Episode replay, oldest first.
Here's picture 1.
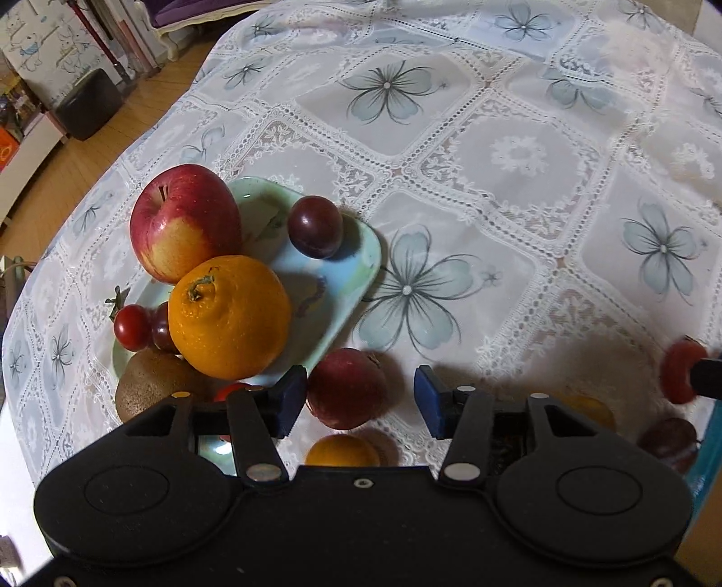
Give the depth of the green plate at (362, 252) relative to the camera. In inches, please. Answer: 8.0 in or so.
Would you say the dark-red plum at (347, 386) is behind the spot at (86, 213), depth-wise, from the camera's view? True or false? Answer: False
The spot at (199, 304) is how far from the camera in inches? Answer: The spot at (199, 304) sits about 5.5 in away.
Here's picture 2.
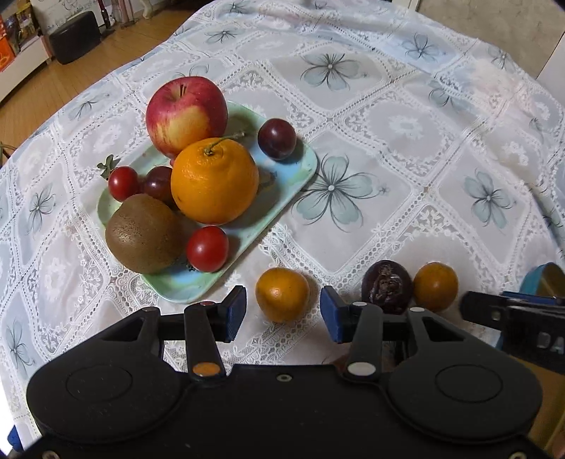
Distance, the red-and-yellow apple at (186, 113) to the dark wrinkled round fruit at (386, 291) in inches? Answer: About 7.8 in.
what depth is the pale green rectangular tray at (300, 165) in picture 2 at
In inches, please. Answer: I'd estimate 9.4 in.
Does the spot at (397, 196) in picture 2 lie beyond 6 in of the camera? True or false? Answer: True
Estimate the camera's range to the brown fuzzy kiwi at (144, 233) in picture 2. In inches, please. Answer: Roughly 6.4 in from the viewpoint.
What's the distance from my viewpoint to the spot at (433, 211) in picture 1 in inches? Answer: Maybe 8.0 in.
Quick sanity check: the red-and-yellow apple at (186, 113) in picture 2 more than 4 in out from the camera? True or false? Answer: True
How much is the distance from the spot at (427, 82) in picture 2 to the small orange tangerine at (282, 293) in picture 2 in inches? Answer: Just about 13.3 in.
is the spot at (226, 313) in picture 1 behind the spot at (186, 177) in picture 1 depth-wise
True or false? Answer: False
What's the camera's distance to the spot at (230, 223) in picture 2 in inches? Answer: About 8.4 in from the camera.
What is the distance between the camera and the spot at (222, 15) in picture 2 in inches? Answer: I'd say 17.3 in.
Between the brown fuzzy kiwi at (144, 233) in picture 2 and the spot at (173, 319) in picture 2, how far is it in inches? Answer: Straight line: 3.8 in.
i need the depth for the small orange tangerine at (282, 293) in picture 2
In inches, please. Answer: 6.5 in or so.
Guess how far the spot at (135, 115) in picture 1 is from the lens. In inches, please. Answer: Its depth is about 48.8 in.
